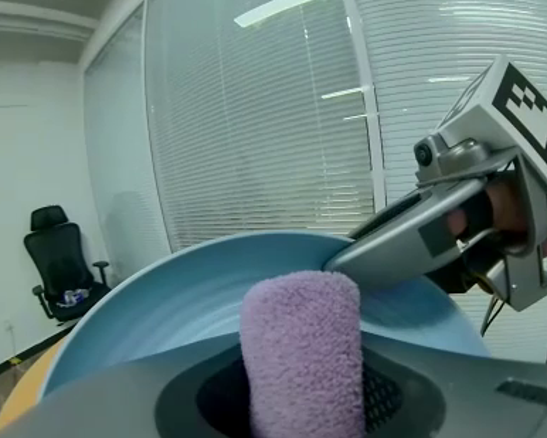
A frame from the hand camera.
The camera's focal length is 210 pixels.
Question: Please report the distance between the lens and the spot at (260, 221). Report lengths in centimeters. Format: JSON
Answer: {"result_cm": 88.8}

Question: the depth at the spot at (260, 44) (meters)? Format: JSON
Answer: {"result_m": 0.712}

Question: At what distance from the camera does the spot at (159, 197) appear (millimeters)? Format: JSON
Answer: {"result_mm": 1164}

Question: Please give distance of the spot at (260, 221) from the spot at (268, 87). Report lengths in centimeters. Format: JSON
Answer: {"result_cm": 53.2}

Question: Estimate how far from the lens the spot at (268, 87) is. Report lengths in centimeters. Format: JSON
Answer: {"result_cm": 74.0}

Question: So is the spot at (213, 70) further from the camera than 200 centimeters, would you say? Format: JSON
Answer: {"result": false}

